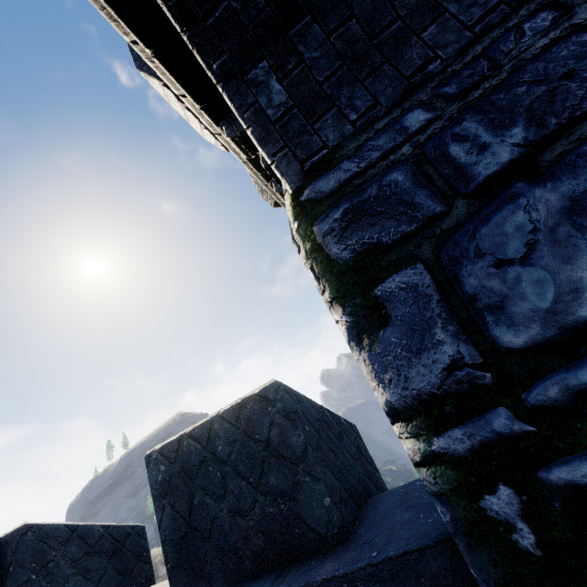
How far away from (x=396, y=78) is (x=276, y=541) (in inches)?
107

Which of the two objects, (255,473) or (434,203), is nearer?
(434,203)

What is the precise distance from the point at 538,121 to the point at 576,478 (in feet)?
4.42

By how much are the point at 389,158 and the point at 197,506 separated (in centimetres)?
251

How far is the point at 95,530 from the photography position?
3.19 m

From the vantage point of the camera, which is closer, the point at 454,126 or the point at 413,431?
the point at 413,431

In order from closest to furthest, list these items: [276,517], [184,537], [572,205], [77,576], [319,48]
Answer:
[572,205] < [319,48] < [276,517] < [184,537] < [77,576]

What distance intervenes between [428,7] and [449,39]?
238mm

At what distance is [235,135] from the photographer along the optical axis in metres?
2.76

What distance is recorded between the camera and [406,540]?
1.34m

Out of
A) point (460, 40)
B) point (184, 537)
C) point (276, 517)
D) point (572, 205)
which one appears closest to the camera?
point (572, 205)

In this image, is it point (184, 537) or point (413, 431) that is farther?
point (184, 537)

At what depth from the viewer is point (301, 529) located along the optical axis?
5.65ft

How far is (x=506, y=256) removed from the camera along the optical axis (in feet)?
3.83

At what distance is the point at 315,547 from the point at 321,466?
1.31ft

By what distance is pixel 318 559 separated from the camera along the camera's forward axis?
1583mm

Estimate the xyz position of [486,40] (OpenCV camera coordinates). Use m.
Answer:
(0.92, -1.20, 1.40)

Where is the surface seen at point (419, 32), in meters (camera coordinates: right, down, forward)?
(0.66, -1.36, 1.53)

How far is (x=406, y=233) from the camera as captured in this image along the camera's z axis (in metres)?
1.35

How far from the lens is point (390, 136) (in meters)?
1.50

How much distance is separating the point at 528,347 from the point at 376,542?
1198 millimetres

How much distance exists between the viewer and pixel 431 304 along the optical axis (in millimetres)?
1242

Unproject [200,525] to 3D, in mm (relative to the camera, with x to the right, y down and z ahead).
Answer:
(-634, 1577, 1998)
